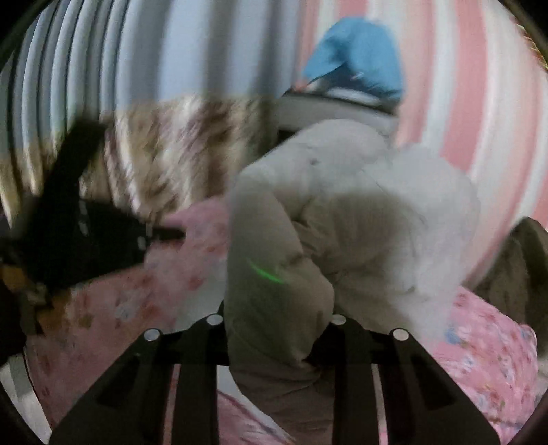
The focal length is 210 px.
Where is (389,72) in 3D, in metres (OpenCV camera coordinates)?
(0.322, -0.429, 0.410)

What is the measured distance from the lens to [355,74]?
0.493 m

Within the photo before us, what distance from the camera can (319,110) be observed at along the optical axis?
51.7cm

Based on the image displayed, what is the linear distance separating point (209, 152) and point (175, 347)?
627 mm

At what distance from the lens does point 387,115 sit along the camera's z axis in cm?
42.0

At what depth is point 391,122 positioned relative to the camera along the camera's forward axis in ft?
1.366

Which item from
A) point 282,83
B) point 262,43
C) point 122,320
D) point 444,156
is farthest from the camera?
point 282,83

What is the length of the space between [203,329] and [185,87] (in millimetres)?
543

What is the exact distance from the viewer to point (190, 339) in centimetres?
6.9

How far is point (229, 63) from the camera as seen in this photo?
18.94 inches

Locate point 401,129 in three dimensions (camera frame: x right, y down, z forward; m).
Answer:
(0.488, -0.365, 0.646)

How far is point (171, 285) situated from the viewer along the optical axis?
0.288 meters

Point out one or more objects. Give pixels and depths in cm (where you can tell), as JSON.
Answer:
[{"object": "blue cloth", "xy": [360, 58], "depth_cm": 43.7}, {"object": "jacket", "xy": [343, 222]}]

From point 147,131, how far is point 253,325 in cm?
60.4

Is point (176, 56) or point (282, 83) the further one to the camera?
point (282, 83)

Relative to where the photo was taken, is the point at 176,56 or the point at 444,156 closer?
the point at 176,56

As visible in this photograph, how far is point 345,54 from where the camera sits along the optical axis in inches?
17.44

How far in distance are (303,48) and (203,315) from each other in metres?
1.061
